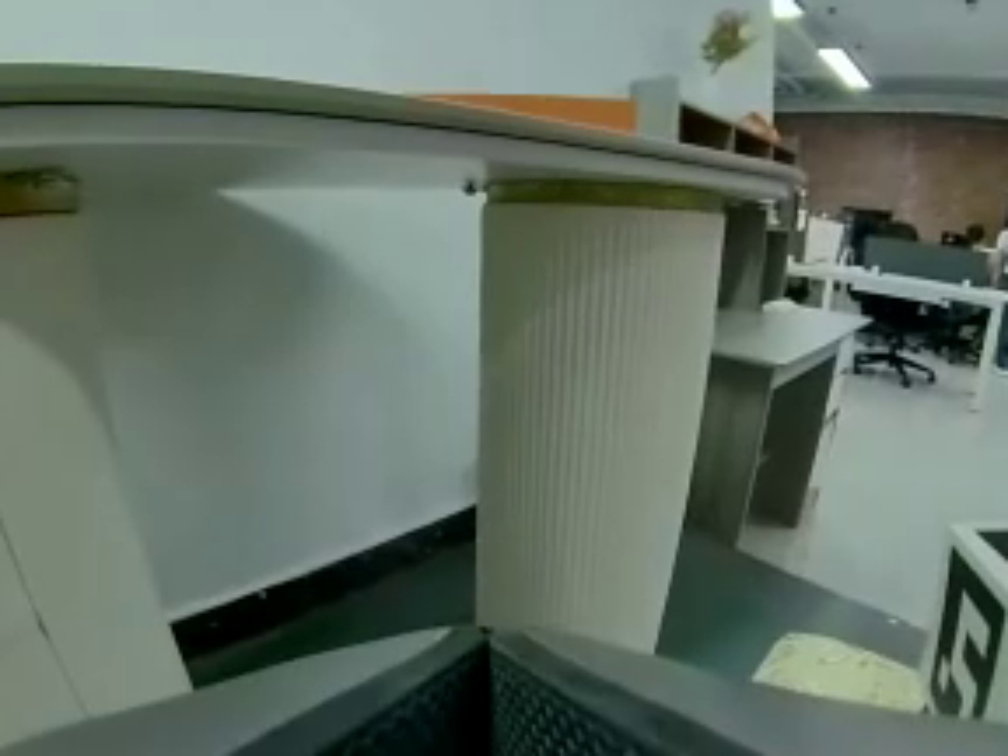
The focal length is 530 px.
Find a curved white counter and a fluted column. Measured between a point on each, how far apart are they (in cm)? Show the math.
Curved white counter: pixel (68, 124), depth ≈ 16.8 cm
Fluted column: pixel (596, 407), depth ≈ 54.9 cm
Gap across the image ≈ 31.7 cm
Depth gap = 54.9 - 16.8 = 38.1 cm
Straight-line distance = √(gap across the image² + depth gap²) = √(31.7² + 38.1²) = 49.6 cm
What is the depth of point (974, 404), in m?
2.685
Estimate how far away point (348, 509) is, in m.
0.933
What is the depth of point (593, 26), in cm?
103.8
